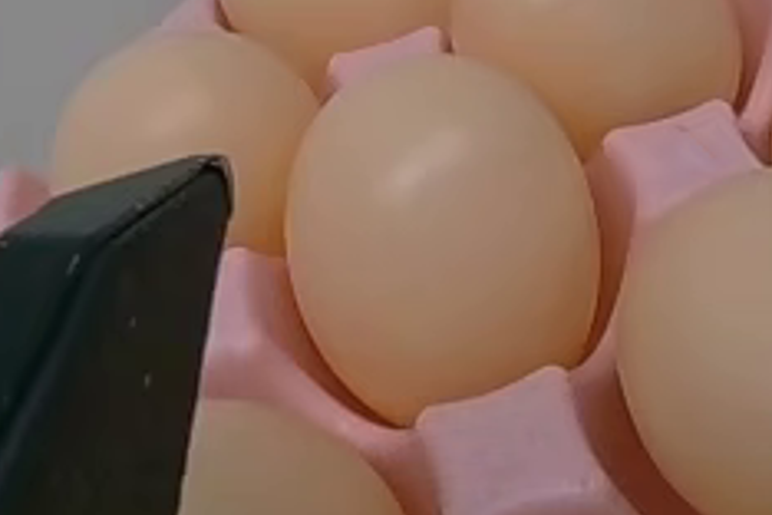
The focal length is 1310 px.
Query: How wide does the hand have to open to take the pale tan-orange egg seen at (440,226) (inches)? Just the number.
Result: 1.4
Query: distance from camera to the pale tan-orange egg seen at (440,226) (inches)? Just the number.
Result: 5.7
